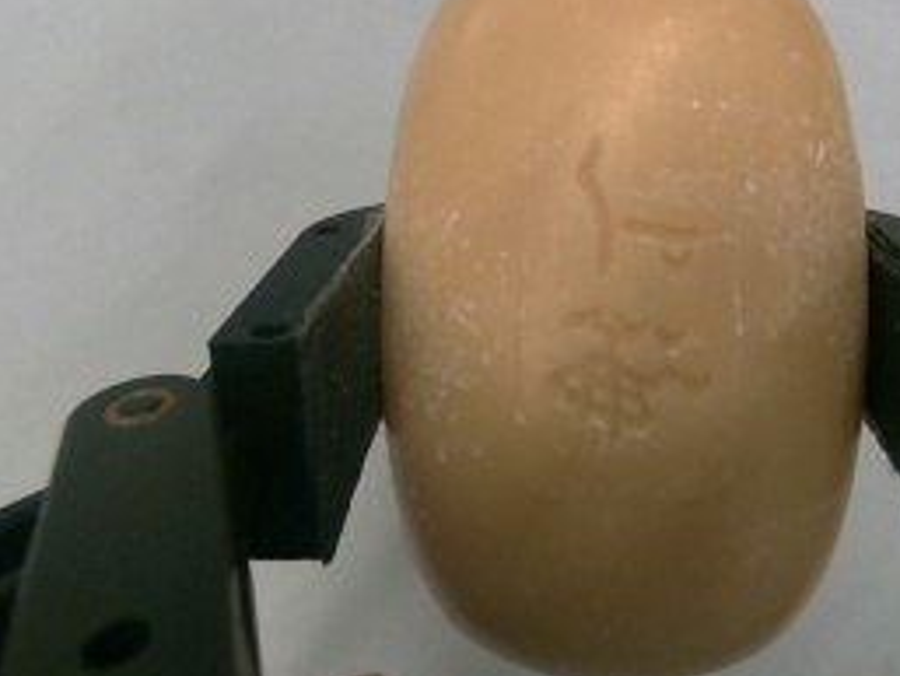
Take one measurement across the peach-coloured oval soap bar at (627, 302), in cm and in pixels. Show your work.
Actual size ≈ 5.3 cm
Endpoints: (383, 302), (863, 302)
Size in pixels = 863 - 383 = 480 px
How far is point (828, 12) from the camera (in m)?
0.166
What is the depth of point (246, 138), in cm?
16.0
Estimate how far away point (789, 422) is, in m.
0.079
